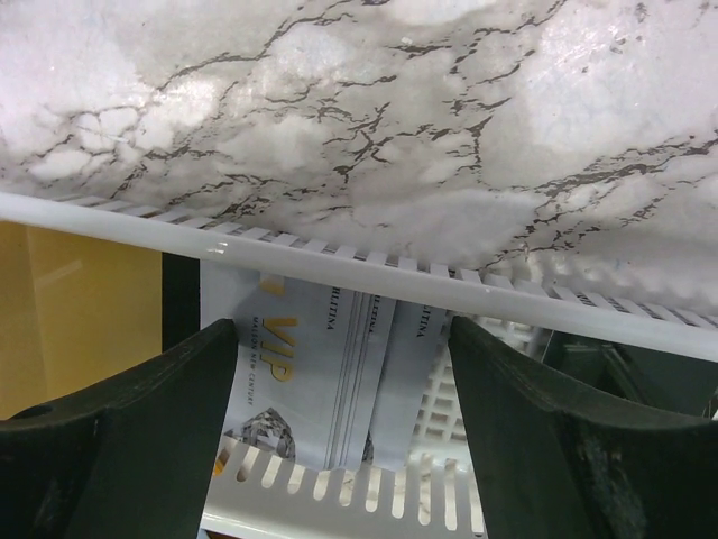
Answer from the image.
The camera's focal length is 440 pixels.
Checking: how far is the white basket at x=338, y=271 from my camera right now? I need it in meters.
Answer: 0.107 m
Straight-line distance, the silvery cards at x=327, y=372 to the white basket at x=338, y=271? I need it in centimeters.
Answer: 5.7 cm
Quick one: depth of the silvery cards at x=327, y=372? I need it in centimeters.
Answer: 15.2 cm
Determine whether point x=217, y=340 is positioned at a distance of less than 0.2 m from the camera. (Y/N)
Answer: Y
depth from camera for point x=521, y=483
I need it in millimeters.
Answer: 86 mm
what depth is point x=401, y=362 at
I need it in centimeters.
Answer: 15.0 cm
